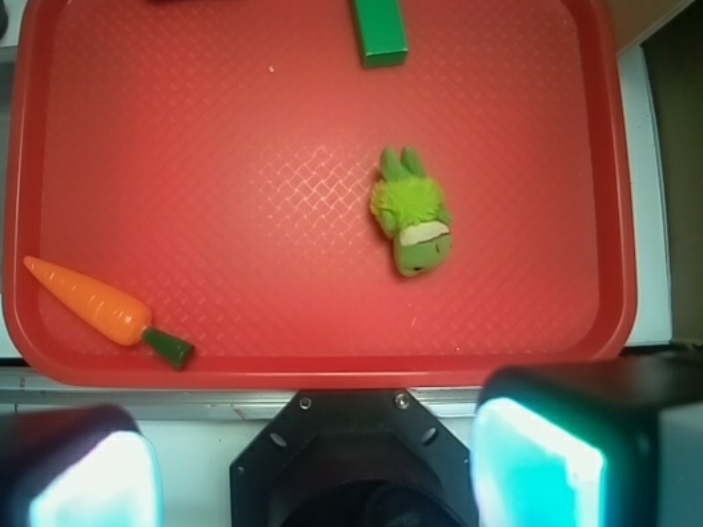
camera distance: the carrot at pixel (93, 301) less than the spot at pixel (641, 212)? Yes or no?
Yes
Tell me the distance between the camera and the spot at pixel (278, 81). (in cm)
29.1
Could you check which is nearer to the camera, the spot at pixel (615, 31) or the spot at pixel (318, 401)?
spot at pixel (318, 401)
How far does the camera sit from the spot at pixel (244, 89) in cm?
28.8
Find the depth of the spot at pixel (39, 289). (in cm)
26.0
